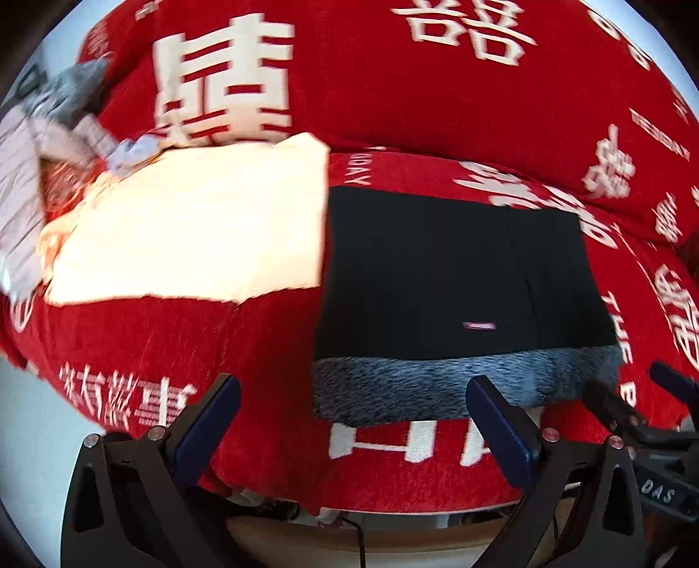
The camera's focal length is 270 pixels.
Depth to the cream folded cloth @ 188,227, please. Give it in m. 0.30
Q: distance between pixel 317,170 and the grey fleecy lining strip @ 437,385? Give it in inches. 14
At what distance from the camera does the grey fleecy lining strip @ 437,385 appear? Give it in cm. 14
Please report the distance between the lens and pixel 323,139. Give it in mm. 440
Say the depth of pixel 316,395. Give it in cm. 16
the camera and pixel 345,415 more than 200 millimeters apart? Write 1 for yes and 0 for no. 0
